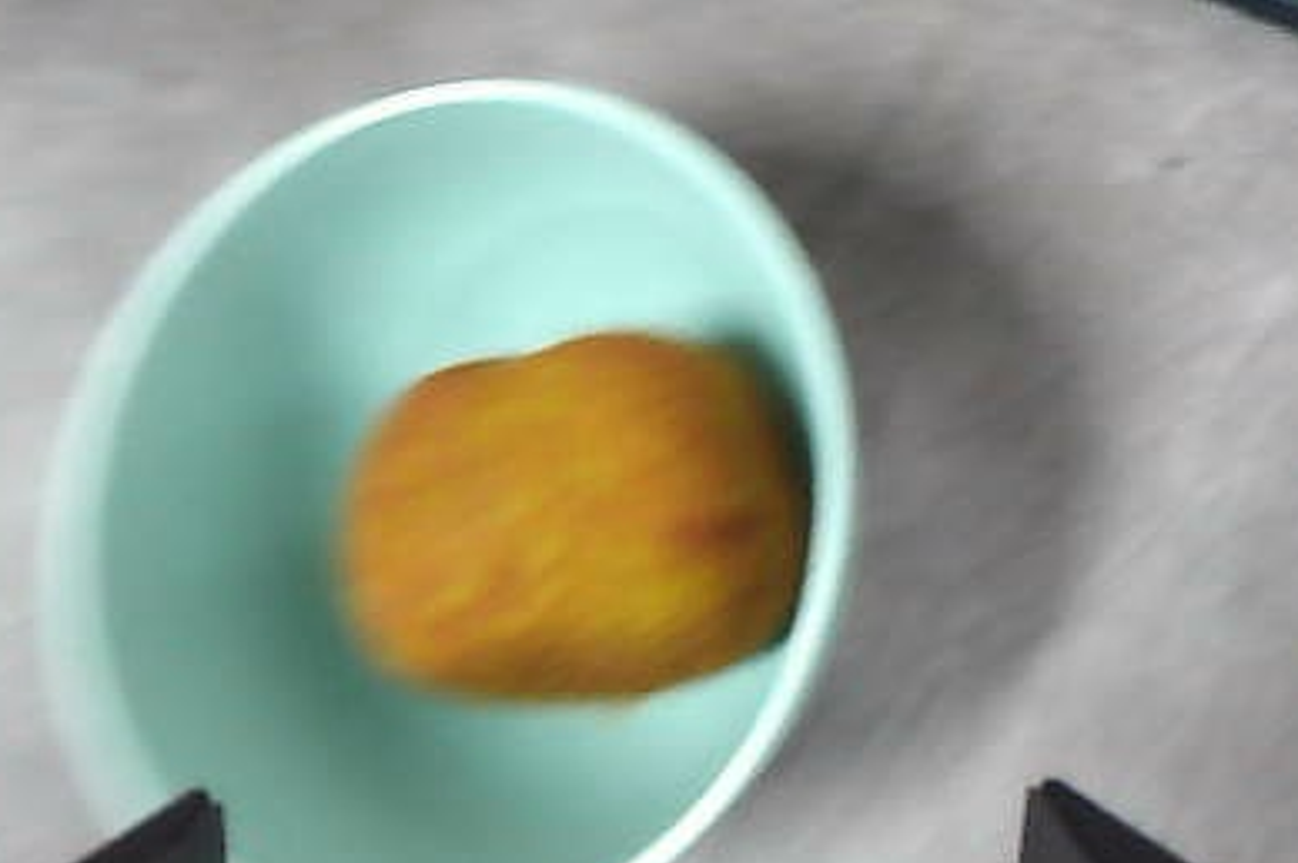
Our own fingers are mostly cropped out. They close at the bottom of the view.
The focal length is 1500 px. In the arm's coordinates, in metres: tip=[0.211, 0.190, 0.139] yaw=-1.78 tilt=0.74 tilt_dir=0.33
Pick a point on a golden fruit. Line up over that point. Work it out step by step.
Golden fruit: at (580, 516)
Spot straight below the gripper: (949, 850)
Gap right in the picture ~ -0.038 m
Gap up in the picture ~ 0.043 m
Picture right, in the arm's axes = (cos(yaw), sin(yaw)) = (cos(-1.78), sin(-1.78)) = (-0.208, -0.978)
Picture up, in the arm's axes = (-sin(yaw), cos(yaw)) = (0.978, -0.208)
Move = gap right * picture right + gap up * picture up = -0.038 * (-0.208, -0.978) + 0.043 * (0.978, -0.208) = (0.050, 0.028) m
Goal = tip + move = (0.211, 0.190) + (0.050, 0.028) = (0.261, 0.218) m
Distance to move = sqrt(0.050**2 + 0.028**2) = 0.057 m
Already lined up (within 0.02 m)? 0.057 >= 0.02, so no
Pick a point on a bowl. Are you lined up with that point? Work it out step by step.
Bowl: at (212, 546)
Spot straight below the gripper: (949, 850)
Gap right in the picture ~ -0.103 m
Gap up in the picture ~ 0.044 m
Picture right, in the arm's axes = (cos(yaw), sin(yaw)) = (cos(-1.78), sin(-1.78)) = (-0.208, -0.978)
Picture up, in the arm's axes = (-sin(yaw), cos(yaw)) = (0.978, -0.208)
Move = gap right * picture right + gap up * picture up = -0.103 * (-0.208, -0.978) + 0.044 * (0.978, -0.208) = (0.064, 0.092) m
Goal = tip + move = (0.211, 0.190) + (0.064, 0.092) = (0.275, 0.282) m
Distance to move = sqrt(0.064**2 + 0.092**2) = 0.112 m
Lined up (within 0.02 m)? 0.112 >= 0.02, so no
